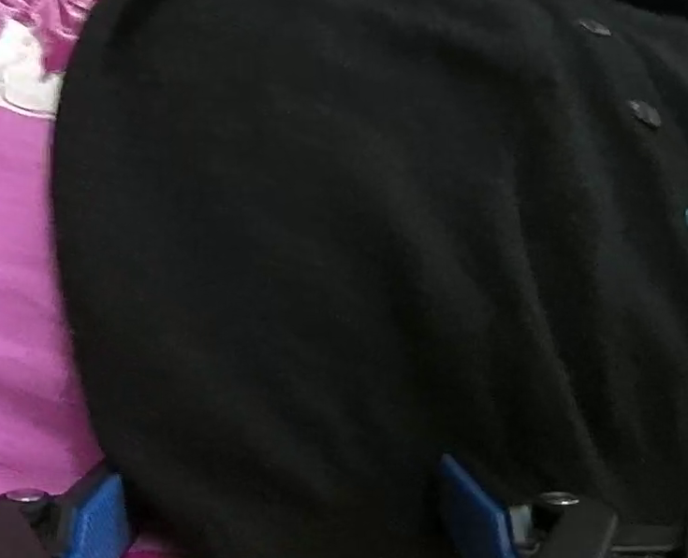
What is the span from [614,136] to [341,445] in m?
0.145

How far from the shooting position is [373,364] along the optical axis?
0.152m

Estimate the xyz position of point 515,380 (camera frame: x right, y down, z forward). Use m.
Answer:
(0.039, 0.023, 0.155)

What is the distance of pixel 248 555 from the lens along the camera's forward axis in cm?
12.4

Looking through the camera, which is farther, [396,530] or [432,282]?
[432,282]

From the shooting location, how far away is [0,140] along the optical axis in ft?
0.565

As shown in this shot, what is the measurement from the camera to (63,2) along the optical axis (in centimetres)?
21.8

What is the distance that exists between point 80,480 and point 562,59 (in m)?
0.214

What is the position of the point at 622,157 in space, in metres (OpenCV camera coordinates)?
(0.091, -0.040, 0.214)

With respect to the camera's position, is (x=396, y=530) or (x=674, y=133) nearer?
(x=396, y=530)

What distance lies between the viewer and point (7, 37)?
19.9cm

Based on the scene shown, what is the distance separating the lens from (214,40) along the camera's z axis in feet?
0.681

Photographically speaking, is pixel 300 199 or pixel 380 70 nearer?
pixel 300 199

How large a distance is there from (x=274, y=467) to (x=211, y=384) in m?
0.022

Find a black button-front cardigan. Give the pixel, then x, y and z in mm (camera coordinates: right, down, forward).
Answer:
[436, 180], at (25, -27, 188)

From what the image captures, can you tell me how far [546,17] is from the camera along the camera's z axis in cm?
26.7

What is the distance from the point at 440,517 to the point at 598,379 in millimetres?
56

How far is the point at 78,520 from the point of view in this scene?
9.8 cm
